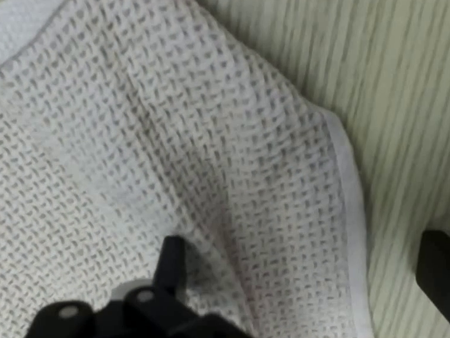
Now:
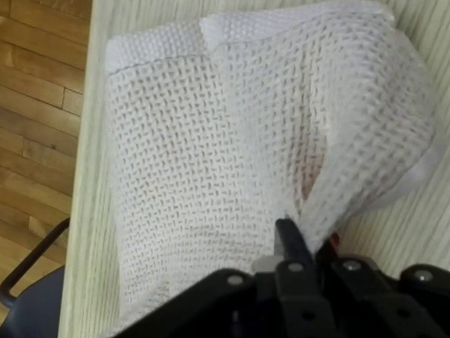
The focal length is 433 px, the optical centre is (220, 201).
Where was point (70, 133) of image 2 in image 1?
hidden
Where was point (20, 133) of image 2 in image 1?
out of view
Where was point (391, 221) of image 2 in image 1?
[386, 286]
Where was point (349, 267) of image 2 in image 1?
on the gripper
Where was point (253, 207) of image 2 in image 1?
hidden
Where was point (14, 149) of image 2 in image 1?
out of view
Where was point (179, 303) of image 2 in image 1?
on the gripper
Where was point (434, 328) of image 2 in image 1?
on the gripper
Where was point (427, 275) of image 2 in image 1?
on the gripper
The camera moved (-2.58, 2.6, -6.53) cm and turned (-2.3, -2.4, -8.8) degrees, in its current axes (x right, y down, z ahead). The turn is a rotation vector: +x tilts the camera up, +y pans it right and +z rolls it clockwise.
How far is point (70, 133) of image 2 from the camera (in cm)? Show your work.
Match in image 1: hidden, so can't triangulate
Estimated depth ≈ 115.5 cm
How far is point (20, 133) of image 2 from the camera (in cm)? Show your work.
Match in image 1: out of view, so can't triangulate
Estimated depth ≈ 120.9 cm
